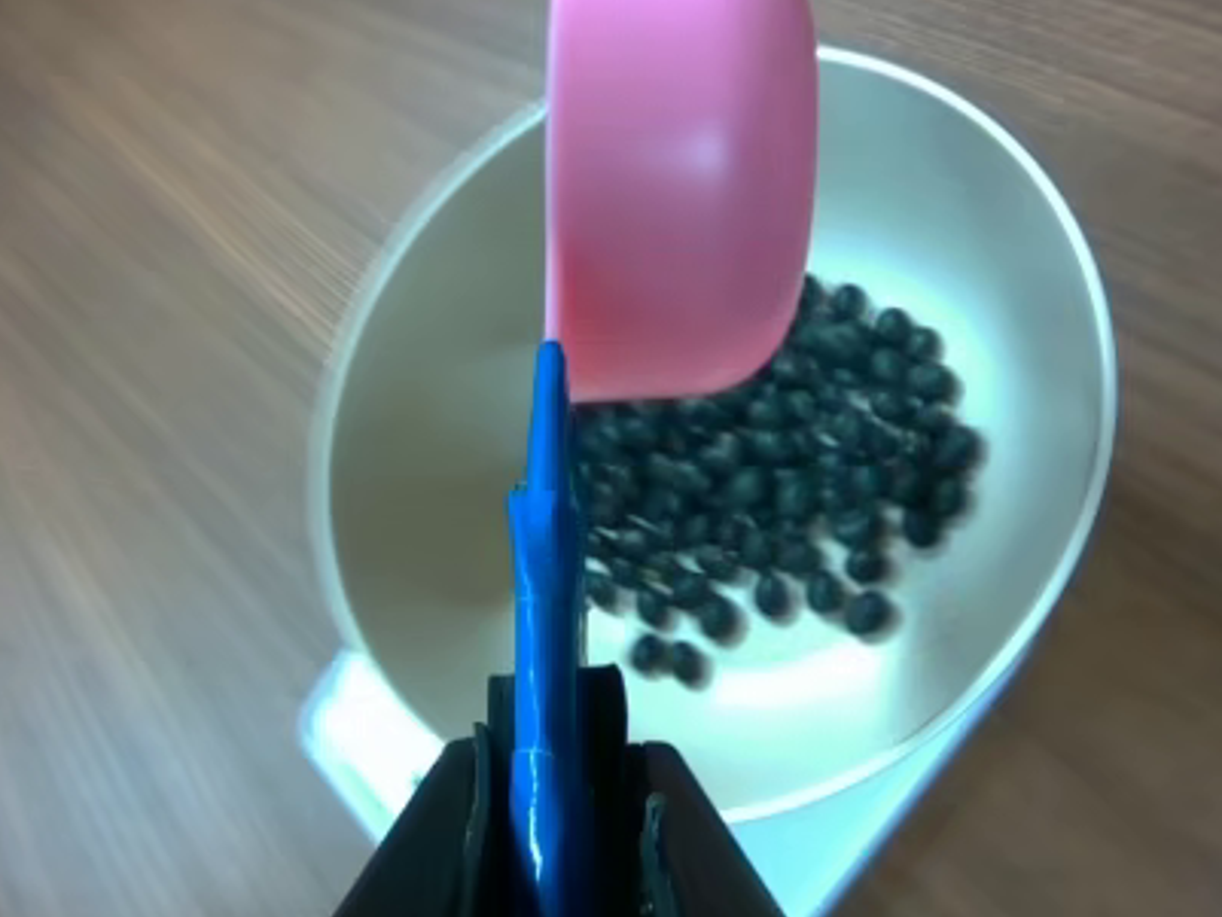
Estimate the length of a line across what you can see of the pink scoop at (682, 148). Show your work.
Real size ≈ 3.4 cm
Edges: (548, 147), (813, 150)
Size in pixels = √((813 - 548)² + (150 - 147)²) = 265 px
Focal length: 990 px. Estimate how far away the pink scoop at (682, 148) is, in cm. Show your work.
Depth = focal length · real size / size in pixels = 990 · 3.4 / 265 = 12.7 cm
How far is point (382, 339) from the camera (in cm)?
24.8
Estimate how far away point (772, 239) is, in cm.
12.8
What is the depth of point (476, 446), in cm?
27.0
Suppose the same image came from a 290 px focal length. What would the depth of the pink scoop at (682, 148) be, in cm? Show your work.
Depth = focal length · real size / size in pixels = 290 · 3.4 / 265 = 3.7 cm
